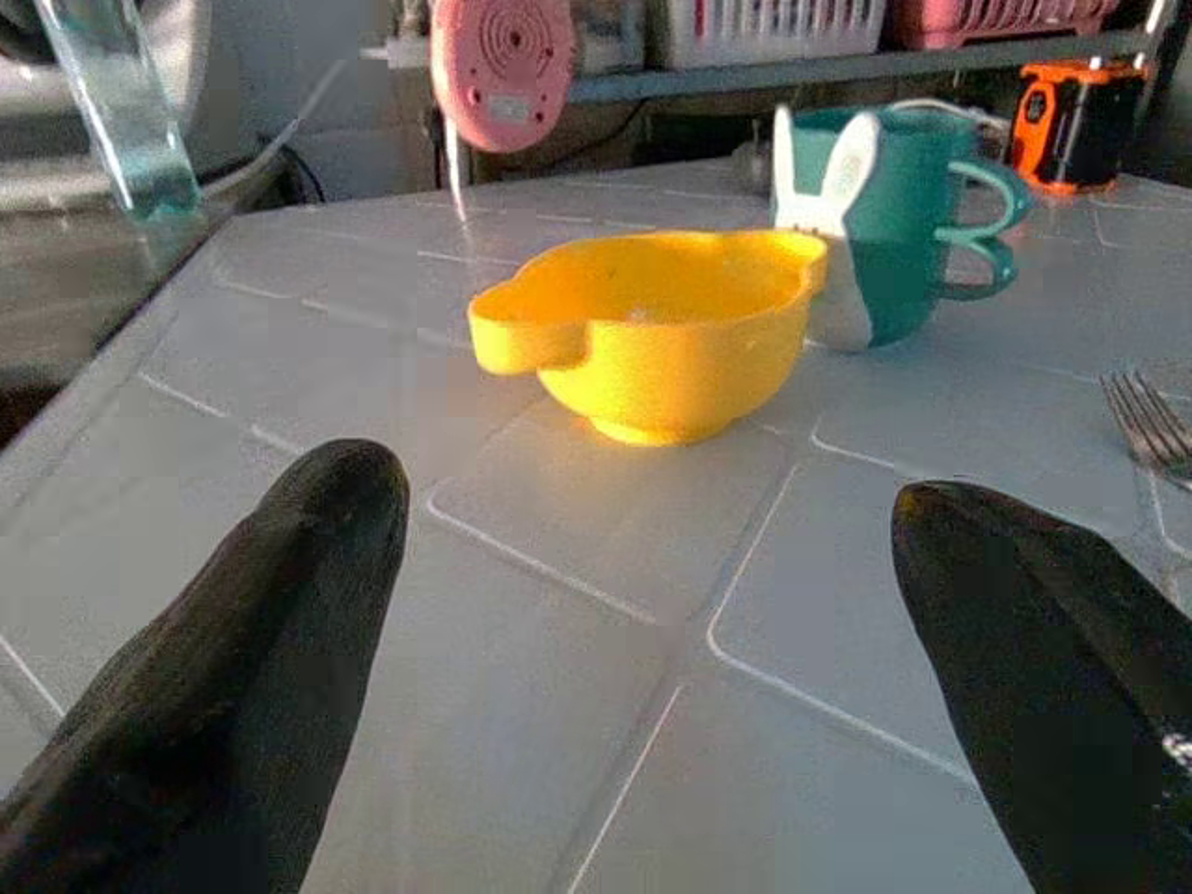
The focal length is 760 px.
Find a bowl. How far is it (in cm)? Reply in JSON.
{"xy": [649, 343], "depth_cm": 23.6}
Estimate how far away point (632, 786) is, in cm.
16.2
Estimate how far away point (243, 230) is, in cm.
65.0
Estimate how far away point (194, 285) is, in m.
0.52
